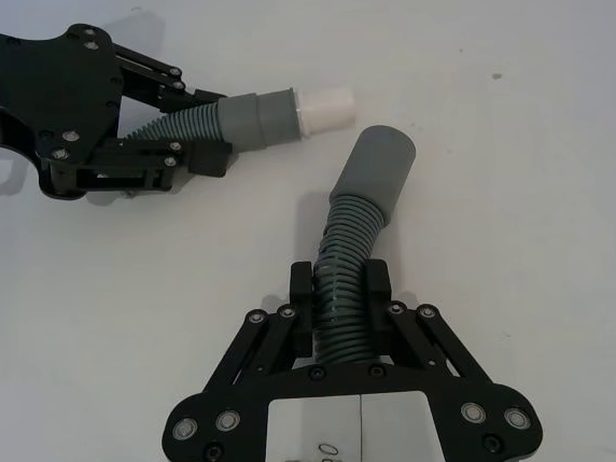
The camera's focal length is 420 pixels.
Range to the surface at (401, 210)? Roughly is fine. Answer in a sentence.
Relative to the camera, the surface at (401, 210) sits at a depth of 18 cm.
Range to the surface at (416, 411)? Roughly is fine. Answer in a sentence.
Relative to the camera, the surface at (416, 411) sits at a depth of 10 cm.
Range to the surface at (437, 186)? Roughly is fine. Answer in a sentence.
Relative to the camera, the surface at (437, 186) sits at a depth of 18 cm.
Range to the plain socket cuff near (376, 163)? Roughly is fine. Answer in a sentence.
Relative to the camera, the plain socket cuff near (376, 163) sits at a depth of 18 cm.
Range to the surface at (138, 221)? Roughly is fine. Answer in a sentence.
Relative to the camera, the surface at (138, 221) sits at a depth of 20 cm.
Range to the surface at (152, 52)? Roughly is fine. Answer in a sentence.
Relative to the camera, the surface at (152, 52) sits at a depth of 26 cm.
